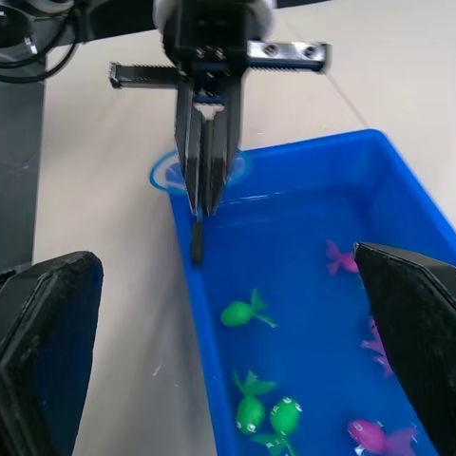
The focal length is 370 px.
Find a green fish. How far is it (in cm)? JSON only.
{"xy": [252, 410], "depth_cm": 23.3}
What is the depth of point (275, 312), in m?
0.277
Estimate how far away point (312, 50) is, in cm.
18.8
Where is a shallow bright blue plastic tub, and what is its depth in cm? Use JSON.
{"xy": [344, 189], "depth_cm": 34.0}
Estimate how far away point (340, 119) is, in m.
0.399
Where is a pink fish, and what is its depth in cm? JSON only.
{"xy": [368, 434], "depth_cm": 21.8}
